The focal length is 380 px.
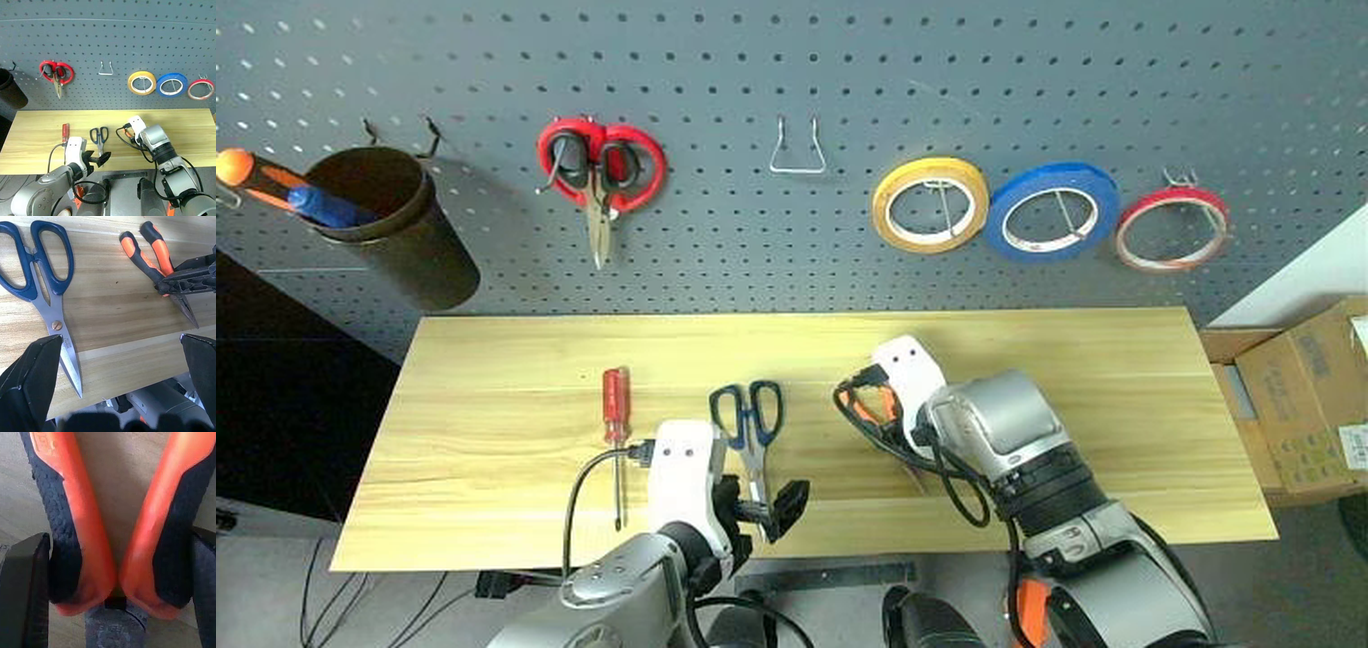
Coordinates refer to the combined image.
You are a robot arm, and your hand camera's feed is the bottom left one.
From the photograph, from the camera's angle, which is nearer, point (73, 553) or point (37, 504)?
point (73, 553)

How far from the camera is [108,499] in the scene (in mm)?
106

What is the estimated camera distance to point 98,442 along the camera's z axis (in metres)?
0.101

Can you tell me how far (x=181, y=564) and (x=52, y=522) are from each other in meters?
0.032

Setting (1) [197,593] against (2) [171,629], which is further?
(2) [171,629]

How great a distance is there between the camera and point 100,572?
0.089 m

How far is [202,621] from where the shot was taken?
87 millimetres

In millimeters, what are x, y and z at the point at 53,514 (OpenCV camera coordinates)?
(-13, -6, 91)

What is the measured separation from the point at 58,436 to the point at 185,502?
3.5cm

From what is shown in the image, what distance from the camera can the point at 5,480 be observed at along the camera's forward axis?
0.352 feet

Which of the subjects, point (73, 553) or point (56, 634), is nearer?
point (73, 553)

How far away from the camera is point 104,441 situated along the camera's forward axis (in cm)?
10.1

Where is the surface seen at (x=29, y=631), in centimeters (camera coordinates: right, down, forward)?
(-1.4, 1.6, 6.6)

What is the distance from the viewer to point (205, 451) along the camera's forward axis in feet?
0.291

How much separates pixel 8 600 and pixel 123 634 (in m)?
0.036

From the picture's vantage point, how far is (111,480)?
0.340 ft
